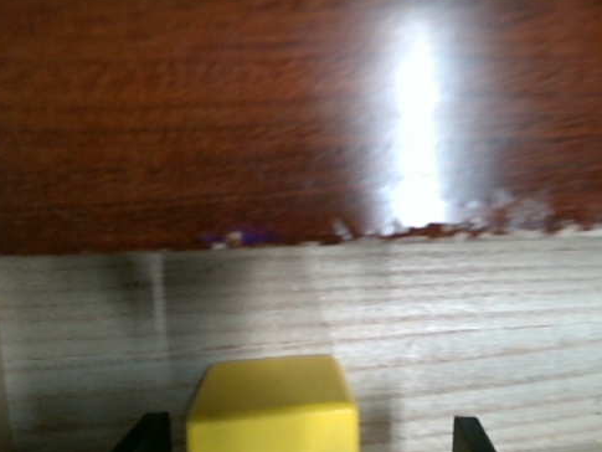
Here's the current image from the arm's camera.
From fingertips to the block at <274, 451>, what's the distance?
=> The block at <274, 451> is 0.032 m away.
